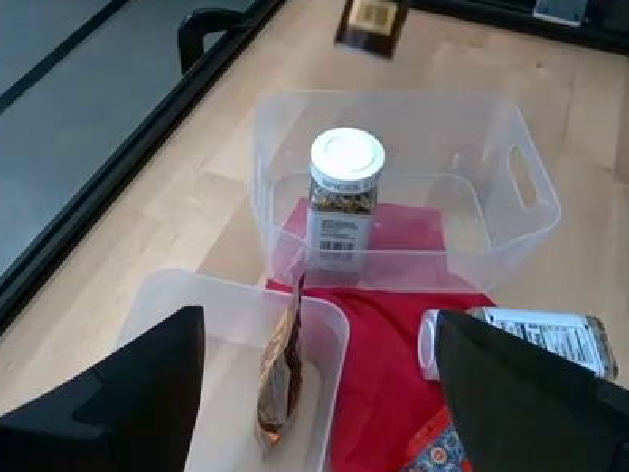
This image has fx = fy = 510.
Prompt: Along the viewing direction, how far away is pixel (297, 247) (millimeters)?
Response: Approx. 340 millimeters

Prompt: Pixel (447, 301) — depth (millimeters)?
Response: Approx. 384 millimeters

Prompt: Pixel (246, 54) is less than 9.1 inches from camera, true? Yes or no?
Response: No

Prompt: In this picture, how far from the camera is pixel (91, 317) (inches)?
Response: Approx. 14.2 inches

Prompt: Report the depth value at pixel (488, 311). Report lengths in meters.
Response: Approx. 0.335 meters

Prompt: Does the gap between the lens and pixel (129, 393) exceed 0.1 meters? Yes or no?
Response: No

